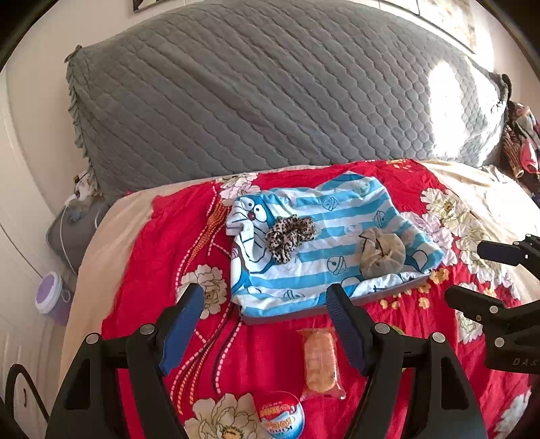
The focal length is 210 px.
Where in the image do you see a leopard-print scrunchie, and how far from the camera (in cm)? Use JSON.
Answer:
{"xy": [289, 236], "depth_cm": 34.6}

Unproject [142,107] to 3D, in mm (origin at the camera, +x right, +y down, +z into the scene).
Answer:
(-357, -355, 444)

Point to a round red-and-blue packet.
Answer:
(280, 415)

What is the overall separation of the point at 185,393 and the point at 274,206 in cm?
36.1

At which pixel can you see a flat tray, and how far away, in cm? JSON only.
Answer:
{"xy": [304, 312], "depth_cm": 27.2}

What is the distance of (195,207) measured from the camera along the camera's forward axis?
46.1 centimetres

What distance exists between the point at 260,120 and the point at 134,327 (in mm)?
572

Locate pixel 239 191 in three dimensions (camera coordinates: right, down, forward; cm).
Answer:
(-6.7, -9.7, 50.3)

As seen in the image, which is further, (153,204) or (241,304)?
(153,204)

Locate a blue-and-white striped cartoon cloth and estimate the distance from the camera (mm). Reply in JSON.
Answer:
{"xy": [338, 215], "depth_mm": 411}

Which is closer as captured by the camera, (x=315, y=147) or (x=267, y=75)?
(x=267, y=75)

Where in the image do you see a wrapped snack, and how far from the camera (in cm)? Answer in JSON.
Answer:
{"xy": [321, 363], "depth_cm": 21.4}

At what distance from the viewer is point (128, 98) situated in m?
0.412

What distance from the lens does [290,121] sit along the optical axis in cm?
53.7

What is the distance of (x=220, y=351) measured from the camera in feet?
0.829

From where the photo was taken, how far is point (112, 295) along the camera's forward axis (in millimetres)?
313

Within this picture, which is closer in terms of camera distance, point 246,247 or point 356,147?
point 246,247

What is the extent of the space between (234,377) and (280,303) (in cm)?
12.4

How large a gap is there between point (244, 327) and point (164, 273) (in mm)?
172

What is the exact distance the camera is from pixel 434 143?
1.912ft

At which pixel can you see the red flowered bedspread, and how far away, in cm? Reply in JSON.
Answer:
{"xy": [162, 236], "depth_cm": 40.5}

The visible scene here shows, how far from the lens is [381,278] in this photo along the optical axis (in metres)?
0.267

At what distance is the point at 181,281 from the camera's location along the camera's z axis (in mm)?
325
